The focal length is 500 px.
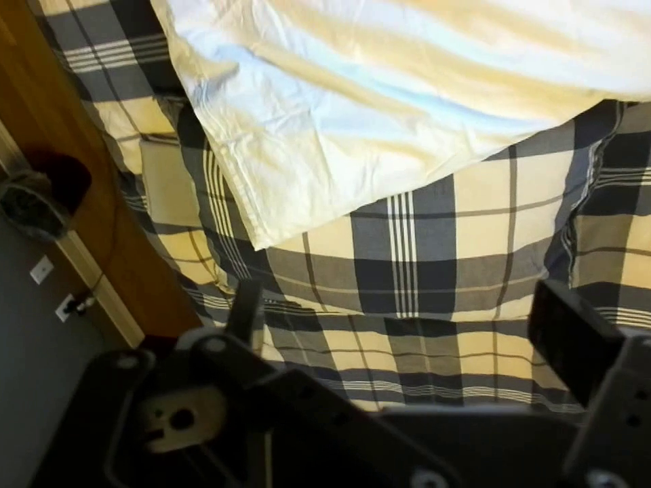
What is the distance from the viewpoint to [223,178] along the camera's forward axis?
0.781m

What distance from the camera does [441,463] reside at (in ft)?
0.243

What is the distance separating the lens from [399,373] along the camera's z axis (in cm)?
124.8

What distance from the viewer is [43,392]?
2.123 meters

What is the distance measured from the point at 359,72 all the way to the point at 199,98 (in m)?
0.250

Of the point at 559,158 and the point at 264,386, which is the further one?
the point at 559,158

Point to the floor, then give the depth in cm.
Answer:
(11, 74), 176.8 cm

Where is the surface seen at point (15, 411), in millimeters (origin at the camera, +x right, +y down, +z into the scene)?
(-1273, 687, 1980)

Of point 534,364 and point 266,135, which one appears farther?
point 534,364

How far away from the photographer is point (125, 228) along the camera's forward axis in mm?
2137

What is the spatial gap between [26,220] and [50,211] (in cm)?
14.8

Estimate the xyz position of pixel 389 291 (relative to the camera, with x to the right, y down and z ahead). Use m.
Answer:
(0.106, 0.080, 0.836)

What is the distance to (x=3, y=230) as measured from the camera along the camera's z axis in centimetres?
194.3

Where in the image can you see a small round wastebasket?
(68,180)

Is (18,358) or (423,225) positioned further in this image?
(18,358)

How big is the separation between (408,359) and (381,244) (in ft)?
1.703

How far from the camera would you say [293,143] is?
0.700 meters

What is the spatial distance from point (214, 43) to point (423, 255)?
0.439 m

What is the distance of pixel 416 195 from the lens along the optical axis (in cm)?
72.7
